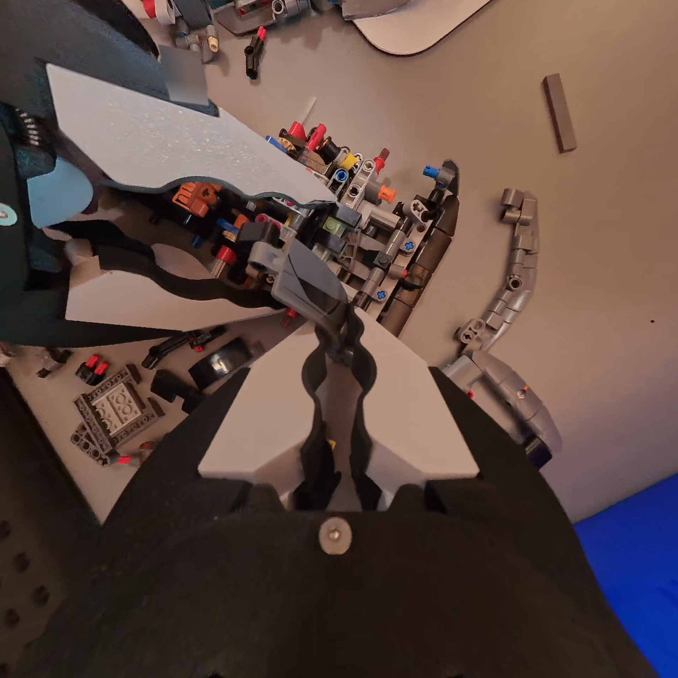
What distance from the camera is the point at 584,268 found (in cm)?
16.9

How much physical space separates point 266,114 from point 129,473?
252 mm

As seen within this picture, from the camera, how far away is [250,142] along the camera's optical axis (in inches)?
4.01

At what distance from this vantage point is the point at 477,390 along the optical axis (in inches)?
6.69

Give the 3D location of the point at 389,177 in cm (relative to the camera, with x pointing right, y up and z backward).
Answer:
(3.2, 10.3, -18.1)

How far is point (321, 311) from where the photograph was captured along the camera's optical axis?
11.5 centimetres

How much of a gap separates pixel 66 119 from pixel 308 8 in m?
0.206

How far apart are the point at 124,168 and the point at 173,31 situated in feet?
0.638

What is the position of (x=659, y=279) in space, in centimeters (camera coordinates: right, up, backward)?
(18.6, 3.5, -16.5)

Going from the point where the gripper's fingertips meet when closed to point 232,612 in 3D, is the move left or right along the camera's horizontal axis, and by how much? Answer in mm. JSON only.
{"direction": "left", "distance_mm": 16}

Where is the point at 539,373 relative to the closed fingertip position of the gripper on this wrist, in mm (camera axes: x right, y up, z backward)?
(118, -35, -16)

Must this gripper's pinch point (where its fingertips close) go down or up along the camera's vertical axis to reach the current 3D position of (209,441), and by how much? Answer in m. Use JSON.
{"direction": "down", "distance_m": 0.040}

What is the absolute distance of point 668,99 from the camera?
0.555 ft

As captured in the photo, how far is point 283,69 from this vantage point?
0.190m

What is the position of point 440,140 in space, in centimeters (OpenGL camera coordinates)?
(6.4, 12.5, -18.0)

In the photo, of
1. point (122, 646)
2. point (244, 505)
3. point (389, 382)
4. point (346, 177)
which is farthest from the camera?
point (346, 177)

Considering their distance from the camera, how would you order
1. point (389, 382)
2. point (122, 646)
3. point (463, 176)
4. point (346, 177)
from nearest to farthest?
point (122, 646) < point (389, 382) < point (346, 177) < point (463, 176)

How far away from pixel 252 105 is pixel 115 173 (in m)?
0.148

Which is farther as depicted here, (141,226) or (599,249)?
(141,226)

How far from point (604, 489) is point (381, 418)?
0.577 feet

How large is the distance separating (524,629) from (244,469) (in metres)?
0.054

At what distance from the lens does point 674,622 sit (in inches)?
3.90

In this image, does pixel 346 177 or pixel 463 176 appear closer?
pixel 346 177

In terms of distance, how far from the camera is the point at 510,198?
0.160 meters

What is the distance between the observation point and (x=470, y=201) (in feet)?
0.578

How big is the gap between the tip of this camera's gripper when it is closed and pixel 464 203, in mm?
107
